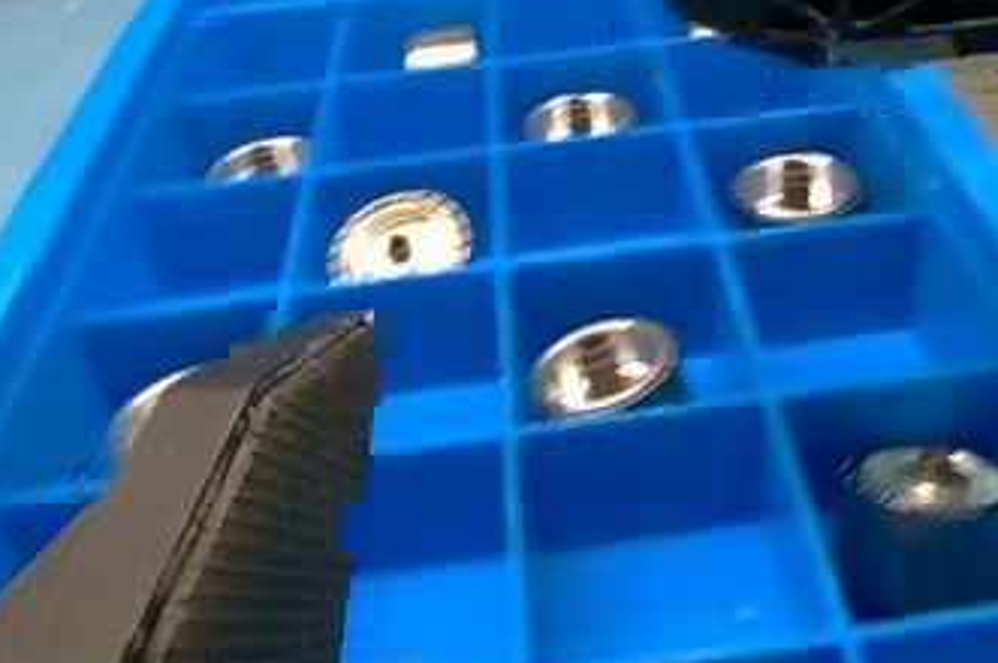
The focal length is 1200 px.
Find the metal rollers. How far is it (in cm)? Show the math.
Pixel: (604, 366)
Endpoints: (531, 379), (677, 354)
Apparent span = √((677 − 531)² + (379 − 354)²) = 148 px
Real span ≈ 3.7 cm
Distance = focal length × real span / apparent span = 1200 × 3.7 / 148 = 30.0 cm
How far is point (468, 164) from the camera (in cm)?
35.1
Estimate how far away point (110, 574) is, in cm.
6.7
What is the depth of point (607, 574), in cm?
25.6
